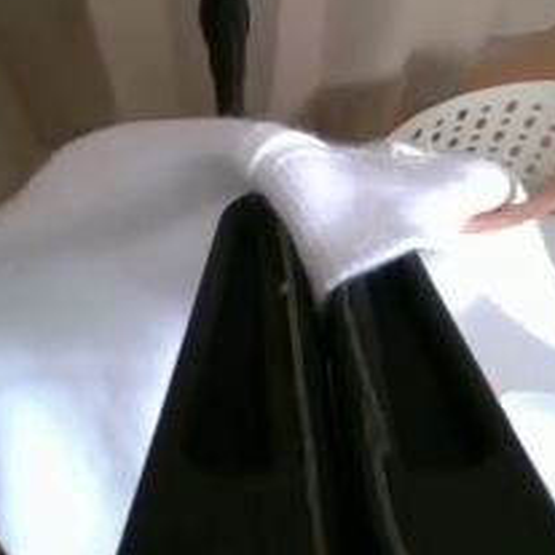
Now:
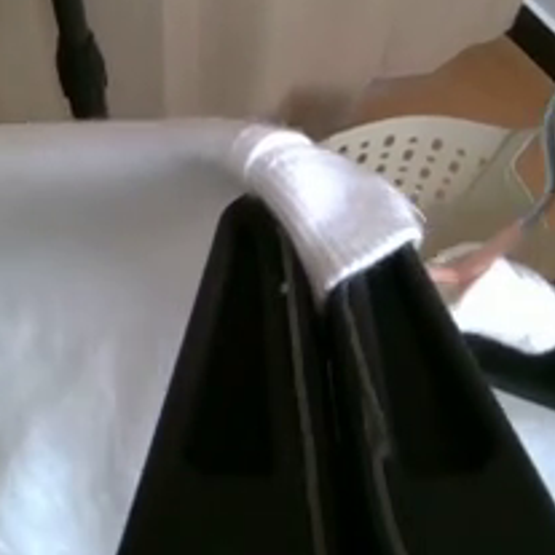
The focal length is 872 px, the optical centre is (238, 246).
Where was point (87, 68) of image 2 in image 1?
[230, 12]
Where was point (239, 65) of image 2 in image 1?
[360, 17]
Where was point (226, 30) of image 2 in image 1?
out of view
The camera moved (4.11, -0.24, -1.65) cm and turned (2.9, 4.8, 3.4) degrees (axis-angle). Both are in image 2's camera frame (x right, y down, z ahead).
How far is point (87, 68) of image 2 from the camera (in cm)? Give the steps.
Match in image 1: (230, 12)
Lens distortion: small
With the camera's turn undone = (230, 12) rotated by (-2.9, -4.8, -3.4) degrees = (145, 61)
Shift in x = 145 - 87 = 58 px
Pixels from centre = 145 - 238 = -93 px
Depth = (focal length * move right - pixels from centre * move ahead) / shift = (872 * 4.11 - (-93) * (-1.65)) / 58 = (3583.92 - 153.45) / 58 = 3430.47 / 58 = 59.1 cm
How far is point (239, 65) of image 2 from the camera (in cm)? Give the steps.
Match in image 1: (360, 17)
Lens distortion: small
With the camera's turn undone = (360, 17) rotated by (-2.9, -4.8, -3.4) degrees = (273, 61)
Shift in x = 273 - 239 = 34 px
Pixels from centre = 273 - 238 = 35 px
Depth = (focal length * move right - pixels from centre * move ahead) / shift = (872 * 4.11 - 35 * (-1.65)) / 34 = (3583.92 - (-57.75)) / 34 = 3641.67 / 34 = 107.1 cm
